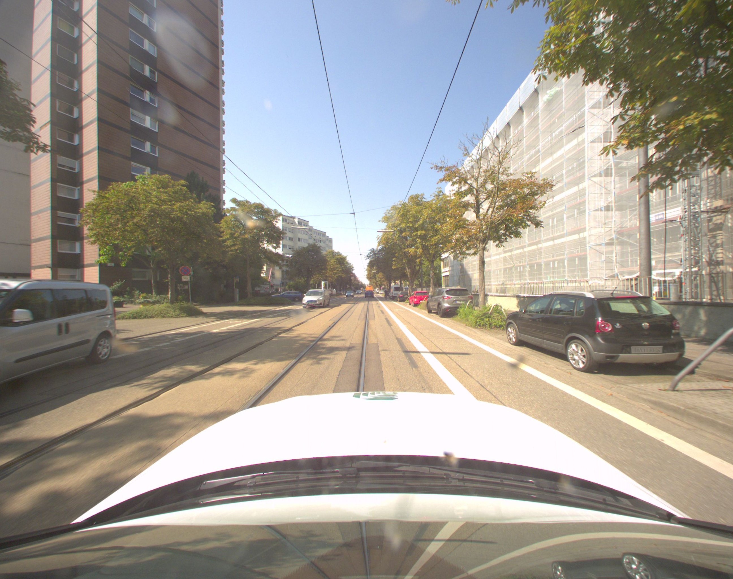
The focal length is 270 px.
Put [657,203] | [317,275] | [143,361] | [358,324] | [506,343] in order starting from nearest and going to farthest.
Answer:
[143,361], [506,343], [358,324], [657,203], [317,275]

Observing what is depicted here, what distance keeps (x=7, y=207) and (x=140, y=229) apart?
32.8 m

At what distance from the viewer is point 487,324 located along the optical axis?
981 cm

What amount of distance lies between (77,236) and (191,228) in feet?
75.9

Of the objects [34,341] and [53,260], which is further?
[53,260]

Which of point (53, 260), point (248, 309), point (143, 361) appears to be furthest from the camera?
point (53, 260)

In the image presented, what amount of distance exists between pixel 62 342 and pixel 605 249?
69.6 ft

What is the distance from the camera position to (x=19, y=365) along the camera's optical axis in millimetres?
4068

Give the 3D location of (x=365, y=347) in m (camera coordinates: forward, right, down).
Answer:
(6.96, -0.15, 1.51)

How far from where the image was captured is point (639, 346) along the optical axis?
4777mm

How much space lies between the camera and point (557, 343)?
592 cm

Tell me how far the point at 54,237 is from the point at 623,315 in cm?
4211

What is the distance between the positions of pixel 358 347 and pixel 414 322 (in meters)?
6.07

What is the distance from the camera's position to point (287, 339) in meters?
8.36

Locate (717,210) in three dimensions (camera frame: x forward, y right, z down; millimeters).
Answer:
(10371, 13093, -2892)

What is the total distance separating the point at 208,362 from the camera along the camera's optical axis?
589 cm

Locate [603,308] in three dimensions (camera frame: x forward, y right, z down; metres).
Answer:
(5.62, 4.74, 0.42)

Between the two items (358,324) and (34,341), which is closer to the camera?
(34,341)

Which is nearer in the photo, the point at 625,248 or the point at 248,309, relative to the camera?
the point at 625,248

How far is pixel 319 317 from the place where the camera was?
48.5 ft

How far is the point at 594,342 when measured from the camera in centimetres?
496

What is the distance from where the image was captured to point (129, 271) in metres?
28.3

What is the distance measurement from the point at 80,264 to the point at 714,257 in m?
46.1
